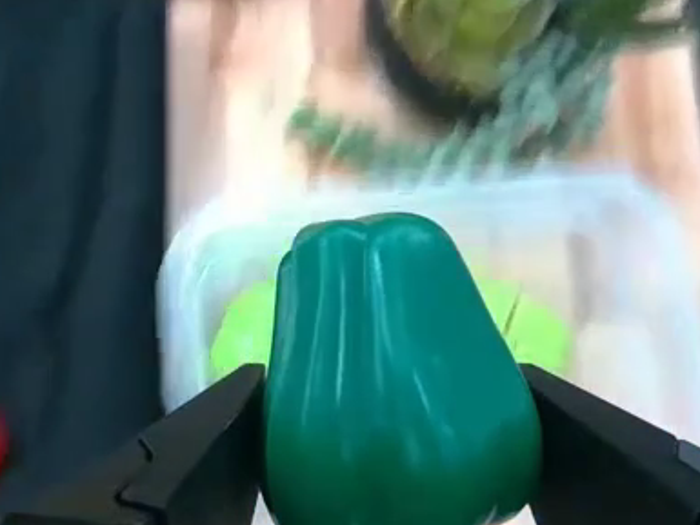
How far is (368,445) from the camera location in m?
0.078

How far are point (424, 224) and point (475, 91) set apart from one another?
153 mm

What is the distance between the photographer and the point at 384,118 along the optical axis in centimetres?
28.9

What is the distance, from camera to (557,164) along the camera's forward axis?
0.305 meters

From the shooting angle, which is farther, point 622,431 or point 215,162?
point 215,162

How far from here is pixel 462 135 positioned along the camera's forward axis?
0.261 metres

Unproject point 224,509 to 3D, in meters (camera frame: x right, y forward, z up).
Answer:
(-0.017, 0.077, -0.033)

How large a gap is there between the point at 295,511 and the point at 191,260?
0.593 feet

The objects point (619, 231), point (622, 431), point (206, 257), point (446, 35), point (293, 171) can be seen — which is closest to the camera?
point (622, 431)

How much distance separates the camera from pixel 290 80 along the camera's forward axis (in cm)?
28.1

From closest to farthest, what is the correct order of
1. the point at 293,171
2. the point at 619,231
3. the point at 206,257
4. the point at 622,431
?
the point at 622,431 < the point at 206,257 < the point at 293,171 < the point at 619,231

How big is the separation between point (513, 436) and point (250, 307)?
14.4 centimetres

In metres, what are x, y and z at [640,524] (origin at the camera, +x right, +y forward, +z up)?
(0.034, 0.066, -0.030)

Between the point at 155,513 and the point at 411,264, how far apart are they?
0.162 feet

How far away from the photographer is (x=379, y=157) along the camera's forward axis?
0.931ft

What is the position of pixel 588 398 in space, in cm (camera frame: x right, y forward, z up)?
(3.6, 8.9, -2.1)

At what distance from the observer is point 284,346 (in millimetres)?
89

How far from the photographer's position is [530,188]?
209mm

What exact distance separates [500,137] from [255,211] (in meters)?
0.109

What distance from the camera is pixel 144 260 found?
0.228m

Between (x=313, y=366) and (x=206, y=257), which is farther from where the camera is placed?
(x=206, y=257)

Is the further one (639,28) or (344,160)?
(344,160)

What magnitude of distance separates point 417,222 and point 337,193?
183 millimetres
